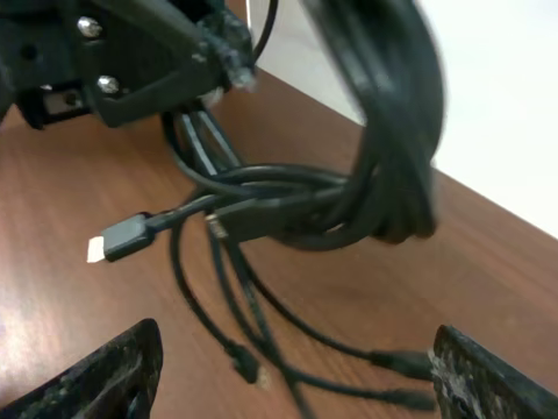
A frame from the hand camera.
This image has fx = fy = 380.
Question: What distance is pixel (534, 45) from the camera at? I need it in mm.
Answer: 486 millimetres

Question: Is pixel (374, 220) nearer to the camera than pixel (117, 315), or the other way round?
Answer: pixel (374, 220)

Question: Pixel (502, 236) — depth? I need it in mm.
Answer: 572 millimetres

